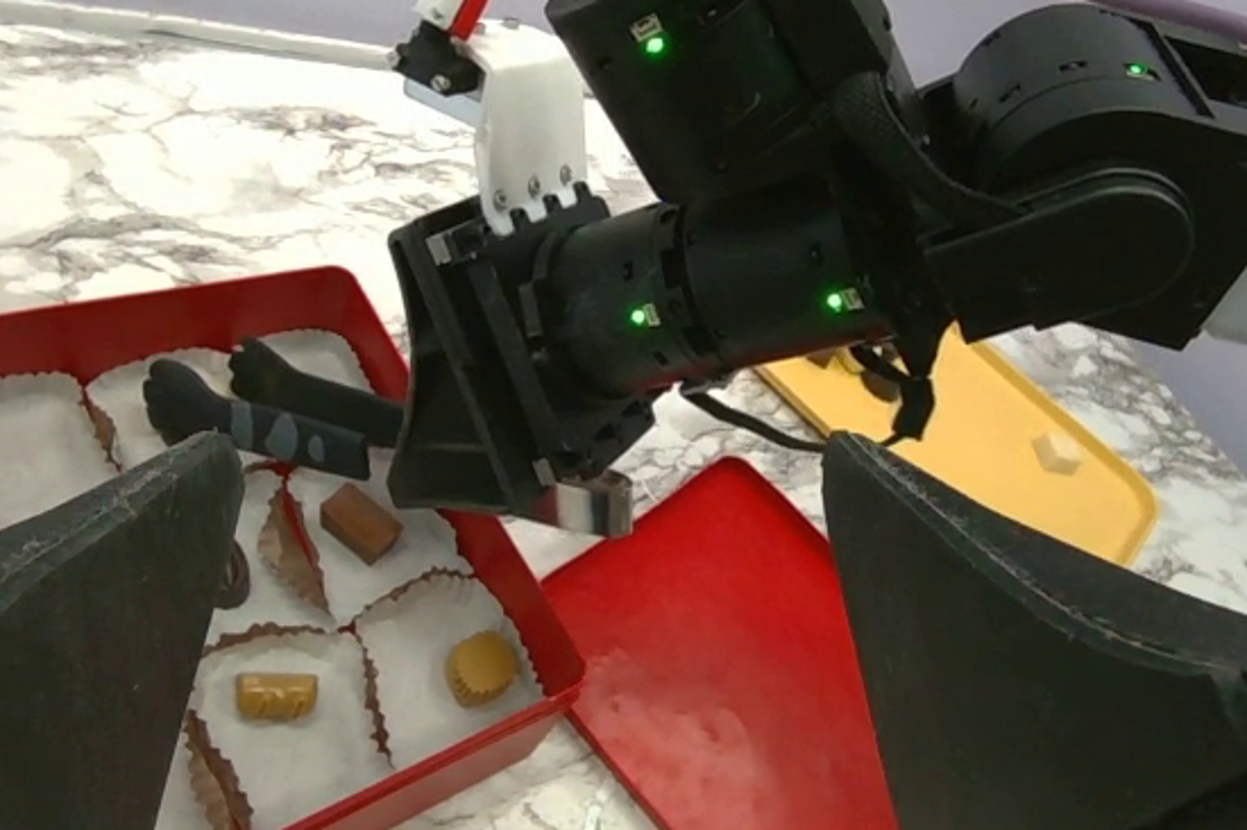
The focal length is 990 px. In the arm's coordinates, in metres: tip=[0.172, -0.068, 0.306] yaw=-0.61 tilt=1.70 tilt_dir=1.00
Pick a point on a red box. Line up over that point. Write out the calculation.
Red box: pixel (75, 339)
Spot straight below the gripper: below the image
Gap right in the image ≈ -0.140 m
Gap up in the image ≈ 0.232 m
Image right, in the arm's axes = (cos(yaw), sin(yaw)) = (cos(-0.61), sin(-0.61)) = (0.820, -0.573)
Image up, in the arm's axes = (-sin(yaw), cos(yaw)) = (0.573, 0.820)
Move = gap right × image right + gap up × image up = -0.140 × (0.820, -0.573) + 0.232 × (0.573, 0.820) = (0.018, 0.270) m
Target = tip + move = (0.172, -0.068) + (0.018, 0.270) = (0.190, 0.202) m
Distance to move = √(0.018² + 0.270²) = 0.271 m
Lined up before moving (within 0.02 m)? 0.271 ≥ 0.02, so no
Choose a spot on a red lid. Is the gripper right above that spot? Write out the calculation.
Red lid: pixel (724, 720)
Spot straight below the gripper: below the image
Gap right in the image ≈ 0.193 m
Gap up in the image ≈ 0.124 m
Image right, in the arm's axes = (cos(yaw), sin(yaw)) = (cos(-0.61), sin(-0.61)) = (0.820, -0.573)
Image up, in the arm's axes = (-sin(yaw), cos(yaw)) = (0.573, 0.820)
Move = gap right × image right + gap up × image up = 0.193 × (0.820, -0.573) + 0.124 × (0.573, 0.820) = (0.229, -0.009) m
Target = tip + move = (0.172, -0.068) + (0.229, -0.009) = (0.401, -0.077) m
Distance to move = √(0.229² + (-0.009)²) = 0.229 m
Lined up (within 0.02 m)? 0.229 ≥ 0.02, so no
